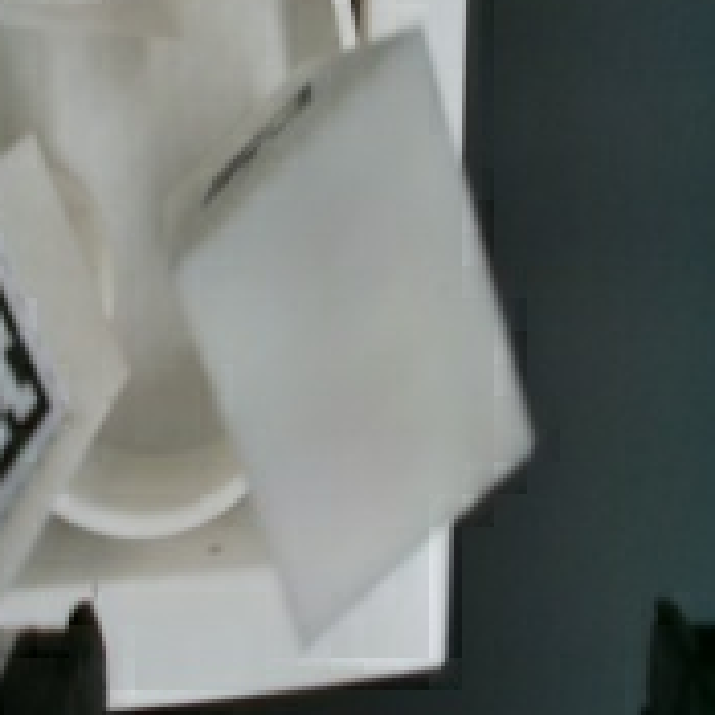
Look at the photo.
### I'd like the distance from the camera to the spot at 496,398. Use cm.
8.6 centimetres.

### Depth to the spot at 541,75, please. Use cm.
17.2 centimetres.

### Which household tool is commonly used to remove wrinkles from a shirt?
A clothes iron

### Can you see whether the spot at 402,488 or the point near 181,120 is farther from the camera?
The point near 181,120.

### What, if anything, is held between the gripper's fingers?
Nothing; the gripper appears to be empty

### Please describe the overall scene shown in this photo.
A pale, flat-faced block with a dark marking on its side rests at an angle across the edge of a white tray-like container. Another pale object, bearing a black-and-white pattern, is partly visible at the left. The surface to the right is dark, and dark gripper tips appear in the lower corners.

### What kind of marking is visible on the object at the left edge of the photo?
A blocky black-and-white pattern

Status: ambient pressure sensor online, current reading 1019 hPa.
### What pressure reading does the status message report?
1019 hPa

